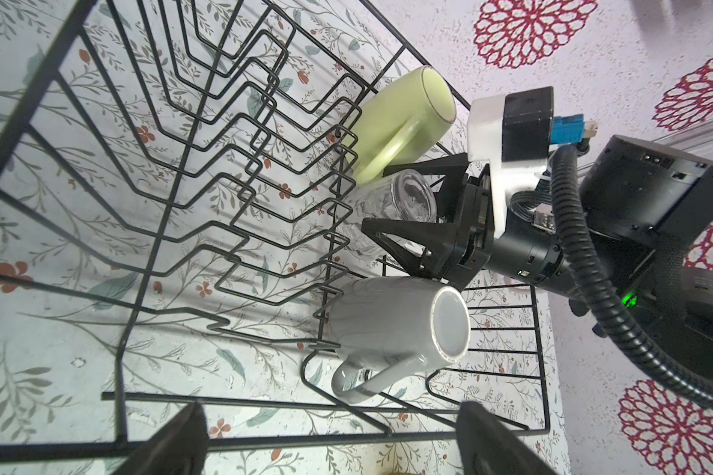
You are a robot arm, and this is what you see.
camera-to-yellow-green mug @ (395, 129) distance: 10.9in
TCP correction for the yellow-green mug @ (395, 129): 2.1in to the right, then 2.5in up
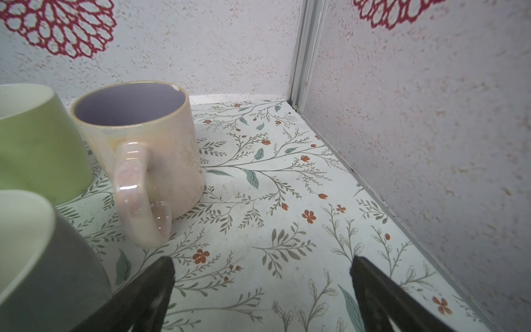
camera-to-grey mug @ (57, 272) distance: 3.6in
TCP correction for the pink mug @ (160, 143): 3.2in to the left, then 1.4in up
